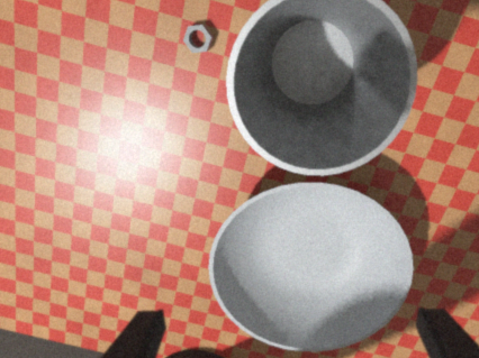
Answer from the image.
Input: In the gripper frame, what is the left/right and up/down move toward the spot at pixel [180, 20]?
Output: 0.07 m left and 0.08 m up in the gripper's frame.
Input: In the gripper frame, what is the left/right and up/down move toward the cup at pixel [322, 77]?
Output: 0.03 m right and 0.05 m up in the gripper's frame.
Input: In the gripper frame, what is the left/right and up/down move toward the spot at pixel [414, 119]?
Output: 0.09 m right and 0.02 m up in the gripper's frame.
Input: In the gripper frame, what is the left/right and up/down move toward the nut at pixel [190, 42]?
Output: 0.06 m left and 0.07 m up in the gripper's frame.
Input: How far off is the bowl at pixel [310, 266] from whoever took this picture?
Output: About 0.32 m.
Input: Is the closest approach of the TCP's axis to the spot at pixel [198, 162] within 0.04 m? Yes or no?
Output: no
